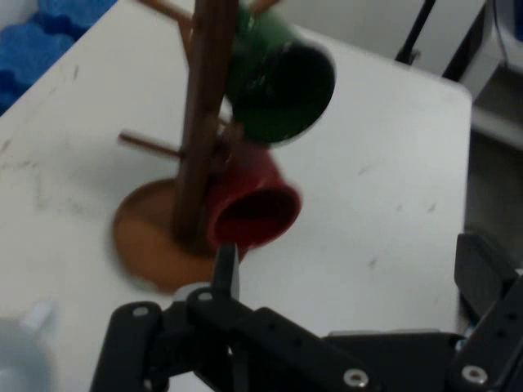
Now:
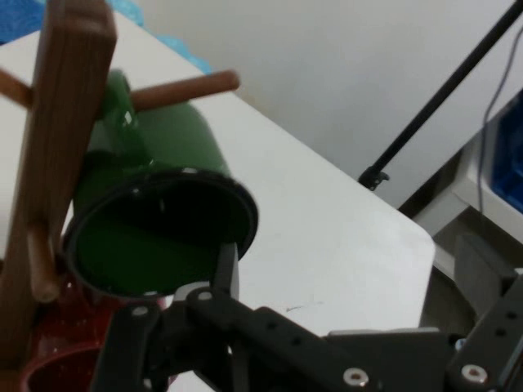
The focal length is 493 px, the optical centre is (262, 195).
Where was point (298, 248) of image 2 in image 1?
[357, 124]
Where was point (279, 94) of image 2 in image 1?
[301, 8]
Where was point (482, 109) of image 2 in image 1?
out of view
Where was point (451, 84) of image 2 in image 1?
out of view
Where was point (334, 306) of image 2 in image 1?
[398, 159]
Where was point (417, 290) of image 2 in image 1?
[464, 133]
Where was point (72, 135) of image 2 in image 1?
[222, 45]
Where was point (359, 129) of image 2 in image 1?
[382, 19]
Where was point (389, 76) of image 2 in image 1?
out of view
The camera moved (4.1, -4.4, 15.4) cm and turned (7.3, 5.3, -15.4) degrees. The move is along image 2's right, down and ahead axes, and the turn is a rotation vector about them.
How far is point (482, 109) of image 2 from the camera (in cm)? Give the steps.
In image 1: out of view, so can't triangulate
Estimated depth: about 102.3 cm
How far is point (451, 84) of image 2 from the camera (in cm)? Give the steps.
In image 1: out of view, so can't triangulate
Estimated depth: about 74.9 cm
